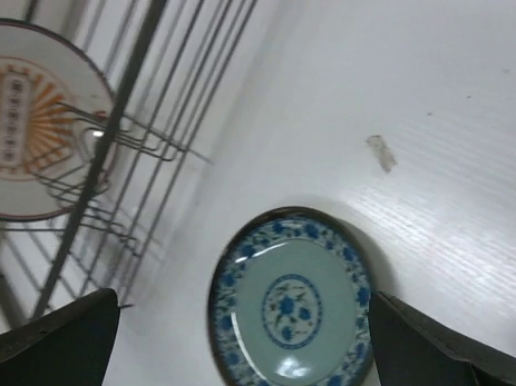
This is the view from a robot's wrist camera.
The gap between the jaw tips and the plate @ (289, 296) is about 6.9 inches.
